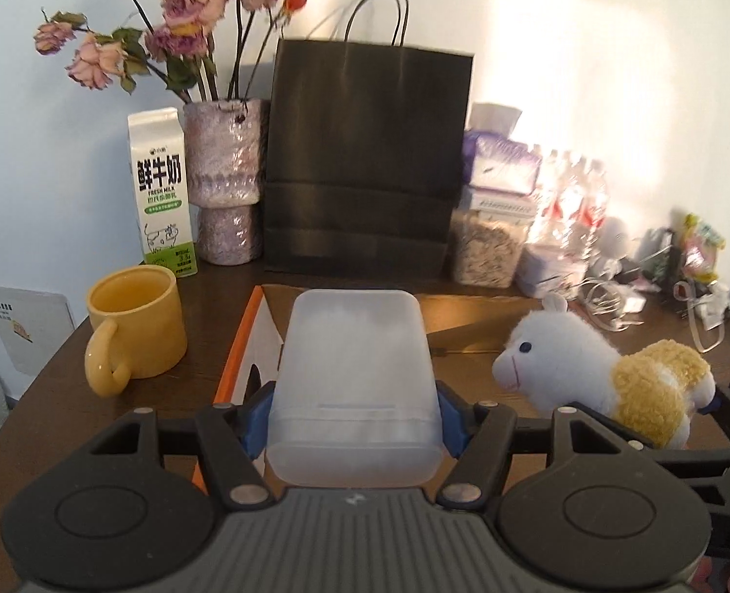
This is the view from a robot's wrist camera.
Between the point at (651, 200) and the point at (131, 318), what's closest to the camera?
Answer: point at (131, 318)
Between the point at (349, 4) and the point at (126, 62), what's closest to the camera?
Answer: point at (126, 62)
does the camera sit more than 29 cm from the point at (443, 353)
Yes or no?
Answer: Yes.
